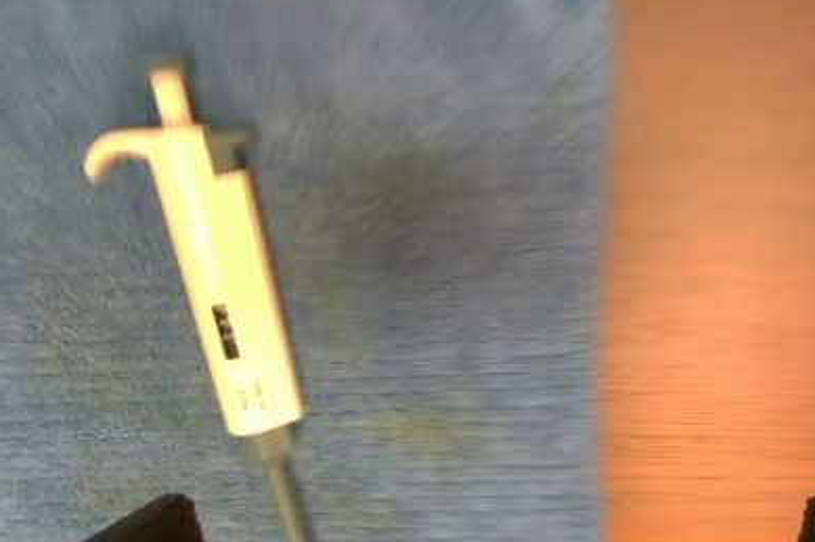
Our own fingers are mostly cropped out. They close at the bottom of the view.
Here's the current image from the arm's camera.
Before approaching the cloth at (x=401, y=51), the arm must first move 4.4 cm left and 3.9 cm up.
